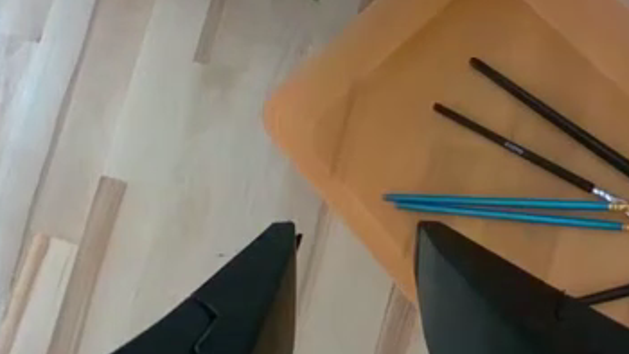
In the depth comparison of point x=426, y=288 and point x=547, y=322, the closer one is point x=547, y=322.
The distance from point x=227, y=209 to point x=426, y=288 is 311 mm.
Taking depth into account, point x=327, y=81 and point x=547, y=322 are 334 mm apart.
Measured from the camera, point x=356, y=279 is 375 mm away.
